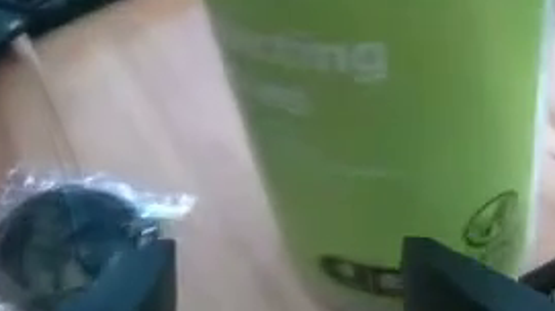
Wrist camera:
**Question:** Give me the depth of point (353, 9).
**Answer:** 6.2 inches

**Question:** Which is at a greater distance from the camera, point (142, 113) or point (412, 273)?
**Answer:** point (142, 113)

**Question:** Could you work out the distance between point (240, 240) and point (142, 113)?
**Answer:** 4.8 inches

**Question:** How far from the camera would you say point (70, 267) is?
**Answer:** 12.3 inches

